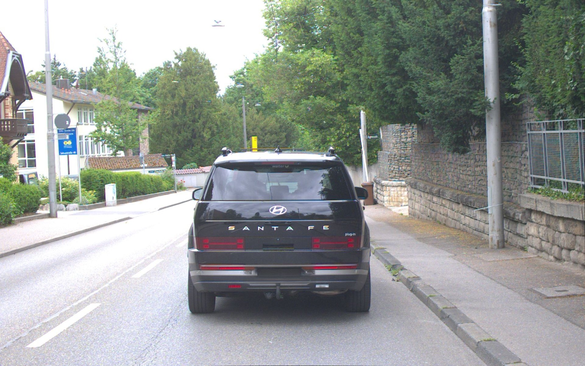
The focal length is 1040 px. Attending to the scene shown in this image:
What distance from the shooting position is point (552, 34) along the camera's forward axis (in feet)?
46.5

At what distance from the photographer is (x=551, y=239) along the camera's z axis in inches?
580

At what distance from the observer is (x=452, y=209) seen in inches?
939

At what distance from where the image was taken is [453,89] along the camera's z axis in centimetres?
1676

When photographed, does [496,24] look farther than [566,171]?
Yes

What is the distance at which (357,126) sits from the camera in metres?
50.6

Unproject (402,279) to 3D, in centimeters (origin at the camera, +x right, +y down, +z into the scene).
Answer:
(158, 141, 1474)

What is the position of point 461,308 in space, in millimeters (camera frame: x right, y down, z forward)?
(1769, 1324, 10797)

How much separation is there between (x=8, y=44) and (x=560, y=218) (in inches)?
2248

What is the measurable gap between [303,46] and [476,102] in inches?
1457

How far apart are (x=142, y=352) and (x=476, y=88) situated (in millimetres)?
9198

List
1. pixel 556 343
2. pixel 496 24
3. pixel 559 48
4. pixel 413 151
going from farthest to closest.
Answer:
pixel 413 151
pixel 496 24
pixel 559 48
pixel 556 343

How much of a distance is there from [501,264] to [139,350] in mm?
7289

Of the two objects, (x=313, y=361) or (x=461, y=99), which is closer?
(x=313, y=361)

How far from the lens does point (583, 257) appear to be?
13162 mm

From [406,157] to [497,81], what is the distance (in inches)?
814

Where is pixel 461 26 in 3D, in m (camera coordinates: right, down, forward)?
(2.76, -2.44, 16.89)

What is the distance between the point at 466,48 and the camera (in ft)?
57.9

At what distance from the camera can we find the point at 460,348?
9.11 metres

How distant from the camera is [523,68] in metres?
17.7

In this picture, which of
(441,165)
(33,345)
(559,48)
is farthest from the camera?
(441,165)

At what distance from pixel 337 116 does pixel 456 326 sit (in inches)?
1835
